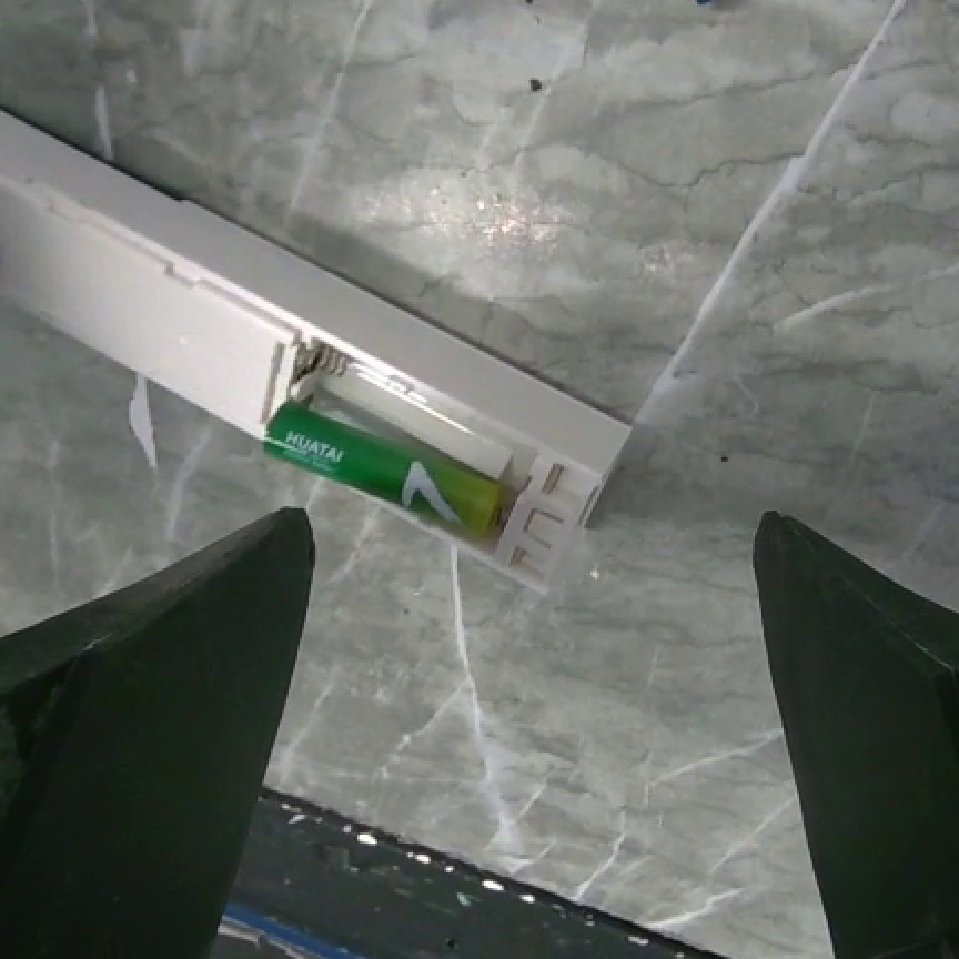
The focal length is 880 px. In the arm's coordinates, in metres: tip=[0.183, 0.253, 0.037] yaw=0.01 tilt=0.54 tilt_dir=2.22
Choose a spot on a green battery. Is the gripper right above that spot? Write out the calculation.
Green battery: at (436, 487)
Where the gripper would land: (538, 519)
Gap right in the picture: about -0.019 m
Gap up in the picture: about 0.003 m
Picture right, in the arm's axes = (cos(yaw), sin(yaw)) = (cos(0.01), sin(0.01)) = (1.000, 0.010)
Picture up, in the arm's axes = (-sin(yaw), cos(yaw)) = (-0.010, 1.000)
Move = gap right * picture right + gap up * picture up = -0.019 * (1.000, 0.010) + 0.003 * (-0.010, 1.000) = (-0.019, 0.003) m
New position = tip + move = (0.183, 0.253) + (-0.019, 0.003) = (0.164, 0.256) m
Distance to move = sqrt((-0.019)^2 + 0.003^2) = 0.019 m
Lined up (within 0.02 m)? 0.019 < 0.02, so yes
